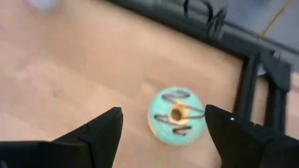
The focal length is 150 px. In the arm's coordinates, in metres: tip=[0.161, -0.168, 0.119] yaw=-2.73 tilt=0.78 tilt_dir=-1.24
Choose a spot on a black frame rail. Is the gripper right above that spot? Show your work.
Black frame rail: at (252, 70)
Where the gripper would land: (151, 130)
Offset right in the picture ~ 0.178 m
Offset up in the picture ~ 0.102 m
Picture right, in the arm's axes = (cos(yaw), sin(yaw)) = (cos(-2.73), sin(-2.73)) = (-0.916, -0.400)
Picture up, in the arm's axes = (-sin(yaw), cos(yaw)) = (0.400, -0.916)
Move = offset right * picture right + offset up * picture up = 0.178 * (-0.916, -0.400) + 0.102 * (0.400, -0.916) = (-0.122, -0.165) m
Target = tip + move = (0.161, -0.168) + (-0.122, -0.165) = (0.039, -0.333) m
Length of the move = sqrt((-0.122)**2 + (-0.165)**2) = 0.205 m
Lined up (within 0.02 m)? 0.205 >= 0.02, so no
